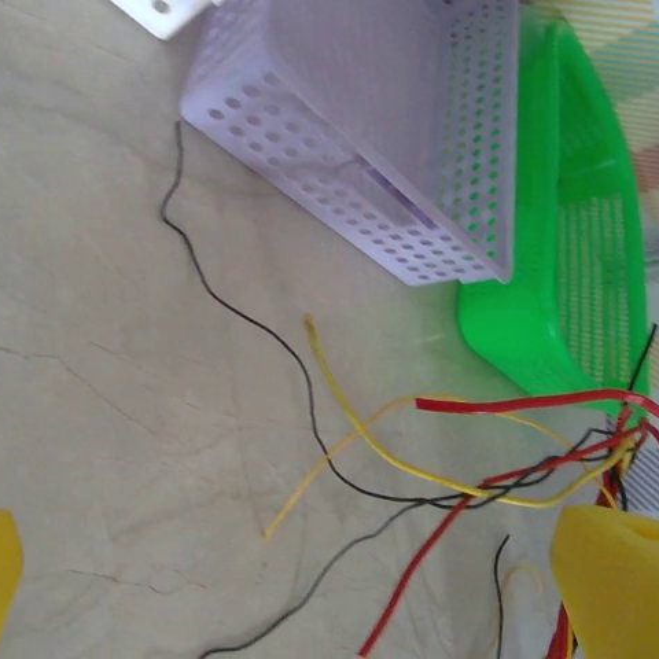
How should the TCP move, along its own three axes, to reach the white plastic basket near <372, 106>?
Right: 7.6 centimeters; up: 4.5 centimeters; forward: 41.0 centimeters.

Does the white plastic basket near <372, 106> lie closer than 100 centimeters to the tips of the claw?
Yep.

